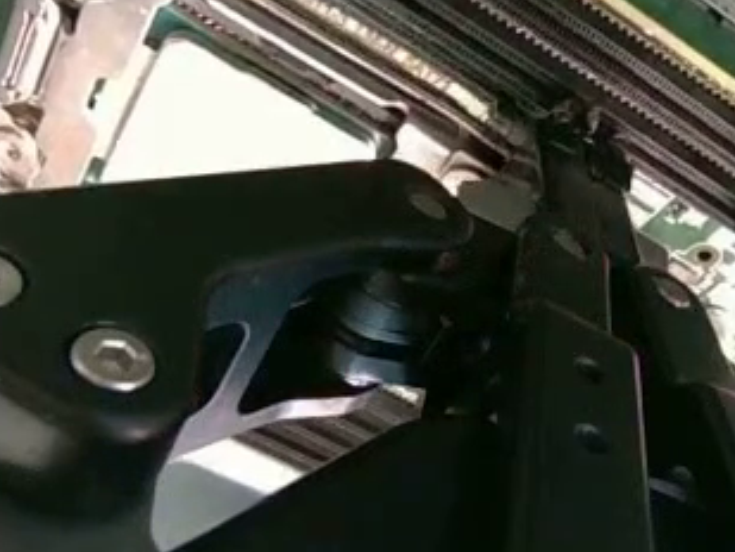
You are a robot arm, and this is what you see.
Can you see whether the spot at pixel 600,212 or the spot at pixel 86,353 is farther from the camera?
=> the spot at pixel 600,212
Can you see whether the spot at pixel 617,101 or the spot at pixel 39,101 is farther from the camera?
=> the spot at pixel 39,101
Can you see whether the spot at pixel 669,481 or the spot at pixel 158,65 is farther from the camera?
=> the spot at pixel 158,65
Looking at this photo, what's the depth of the spot at pixel 417,136?
=> 15.3 cm
Could you tell me how far apart the spot at pixel 600,212 and the spot at pixel 617,101 really are?
=> 2.4 cm
In the actual world, the spot at pixel 86,353 is how far from the spot at pixel 39,101?
=> 10.4 cm
